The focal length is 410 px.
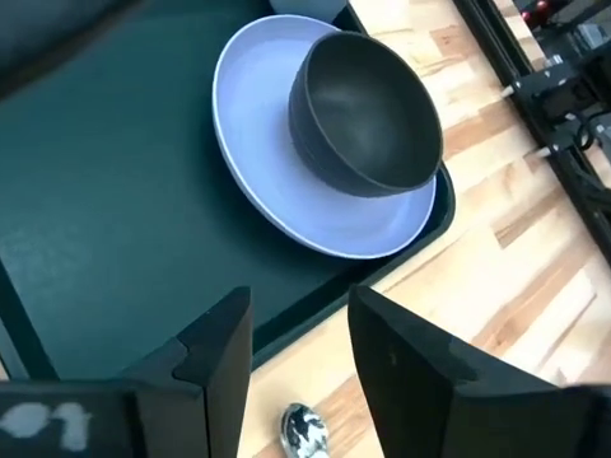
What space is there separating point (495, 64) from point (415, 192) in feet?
1.22

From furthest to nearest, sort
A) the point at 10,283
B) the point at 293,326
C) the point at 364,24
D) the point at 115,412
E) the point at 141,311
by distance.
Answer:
the point at 364,24 > the point at 293,326 > the point at 141,311 > the point at 10,283 > the point at 115,412

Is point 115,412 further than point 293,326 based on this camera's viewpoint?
No

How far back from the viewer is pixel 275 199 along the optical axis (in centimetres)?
36.9

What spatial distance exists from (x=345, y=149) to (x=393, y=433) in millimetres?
354

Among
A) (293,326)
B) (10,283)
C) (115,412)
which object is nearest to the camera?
(115,412)

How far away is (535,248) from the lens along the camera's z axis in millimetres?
582

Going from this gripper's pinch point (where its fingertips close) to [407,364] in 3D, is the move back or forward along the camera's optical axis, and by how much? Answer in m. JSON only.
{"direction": "back", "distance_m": 0.036}

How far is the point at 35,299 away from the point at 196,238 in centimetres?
12.1

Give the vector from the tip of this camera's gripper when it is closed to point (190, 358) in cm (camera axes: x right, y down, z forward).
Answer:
(-1.9, 0.1, -4.5)

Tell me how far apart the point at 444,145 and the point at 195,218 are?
0.36 meters

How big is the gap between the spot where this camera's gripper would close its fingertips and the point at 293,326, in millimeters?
236

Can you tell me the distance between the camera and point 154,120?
0.34 meters

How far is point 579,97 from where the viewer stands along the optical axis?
627 millimetres

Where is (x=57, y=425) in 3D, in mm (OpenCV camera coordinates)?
(-21, 17, 33)

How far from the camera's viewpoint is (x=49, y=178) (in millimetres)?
279

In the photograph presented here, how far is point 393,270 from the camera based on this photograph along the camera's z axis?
0.43 meters

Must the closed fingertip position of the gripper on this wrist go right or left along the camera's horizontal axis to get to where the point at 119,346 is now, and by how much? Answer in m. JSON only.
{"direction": "left", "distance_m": 0.128}

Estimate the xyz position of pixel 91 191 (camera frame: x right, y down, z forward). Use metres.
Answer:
(-0.159, -0.028, 0.292)

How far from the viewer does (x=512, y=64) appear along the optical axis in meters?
0.68

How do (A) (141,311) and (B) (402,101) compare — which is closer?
(A) (141,311)

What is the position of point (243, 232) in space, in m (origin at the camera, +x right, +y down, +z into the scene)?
(-0.053, 0.003, 0.349)

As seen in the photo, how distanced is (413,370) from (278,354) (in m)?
0.27

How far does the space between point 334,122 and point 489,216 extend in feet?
0.86

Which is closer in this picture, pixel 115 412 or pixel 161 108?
pixel 115 412

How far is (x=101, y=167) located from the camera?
30.1 cm

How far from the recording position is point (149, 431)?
0.04 meters
